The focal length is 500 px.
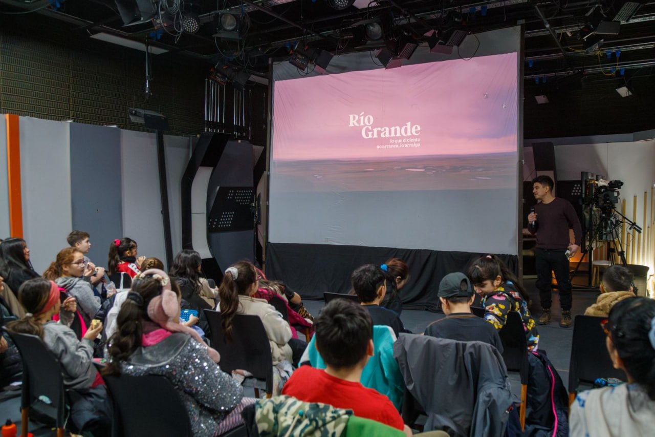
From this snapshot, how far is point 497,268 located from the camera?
310 cm

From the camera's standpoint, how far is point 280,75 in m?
7.48

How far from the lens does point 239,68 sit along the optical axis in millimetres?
7555

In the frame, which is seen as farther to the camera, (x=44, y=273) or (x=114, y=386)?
(x=44, y=273)

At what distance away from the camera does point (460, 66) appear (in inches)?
244

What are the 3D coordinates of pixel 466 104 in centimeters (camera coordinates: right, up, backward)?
(172, 141, -617)

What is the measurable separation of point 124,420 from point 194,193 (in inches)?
244

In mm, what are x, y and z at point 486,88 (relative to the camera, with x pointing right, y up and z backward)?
(1923, 1568, -6043)

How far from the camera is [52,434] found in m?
3.02

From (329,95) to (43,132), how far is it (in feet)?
12.1

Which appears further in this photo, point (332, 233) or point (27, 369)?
point (332, 233)

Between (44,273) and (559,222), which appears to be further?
(559,222)

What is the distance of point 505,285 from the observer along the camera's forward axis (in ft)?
10.2

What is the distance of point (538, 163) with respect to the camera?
8.29 m

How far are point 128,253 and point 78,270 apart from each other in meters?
0.74

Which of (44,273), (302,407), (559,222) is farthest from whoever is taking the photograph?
(559,222)

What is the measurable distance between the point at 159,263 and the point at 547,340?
377 centimetres

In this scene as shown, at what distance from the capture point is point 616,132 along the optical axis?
9.23m

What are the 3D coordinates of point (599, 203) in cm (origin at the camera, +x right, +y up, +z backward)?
(356, 20, -654)

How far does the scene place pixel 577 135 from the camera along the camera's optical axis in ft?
31.4

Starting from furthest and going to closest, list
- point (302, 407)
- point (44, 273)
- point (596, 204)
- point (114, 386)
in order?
point (596, 204), point (44, 273), point (114, 386), point (302, 407)

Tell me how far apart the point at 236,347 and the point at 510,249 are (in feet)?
13.3

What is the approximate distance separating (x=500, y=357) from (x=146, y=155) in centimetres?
649
